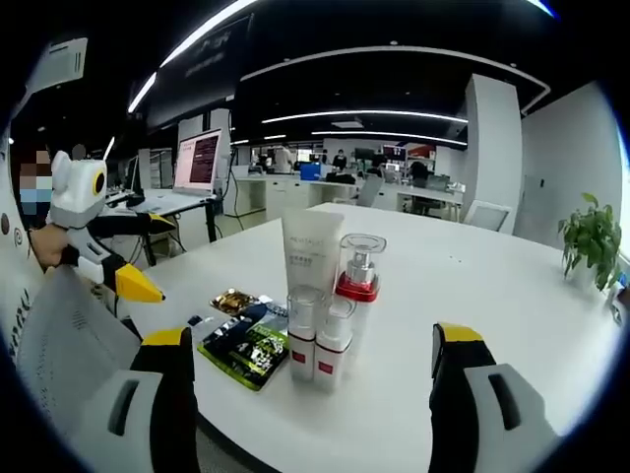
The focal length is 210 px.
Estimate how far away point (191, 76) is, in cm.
47.7
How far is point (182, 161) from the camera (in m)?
0.729
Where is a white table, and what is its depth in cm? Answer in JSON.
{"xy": [472, 286], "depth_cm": 37.3}
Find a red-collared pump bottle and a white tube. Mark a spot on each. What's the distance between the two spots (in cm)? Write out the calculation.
Red-collared pump bottle: pixel (356, 286), depth ≈ 17.2 cm
White tube: pixel (311, 258), depth ≈ 18.5 cm
Difference in the image plane ≈ 4.5 cm
Depth difference = 18.5 − 17.2 = 1.3 cm
Total distance = √(difference in the image plane² + depth difference²) = √(4.5² + 1.3²) = 4.7 cm
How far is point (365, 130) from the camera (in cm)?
474.3
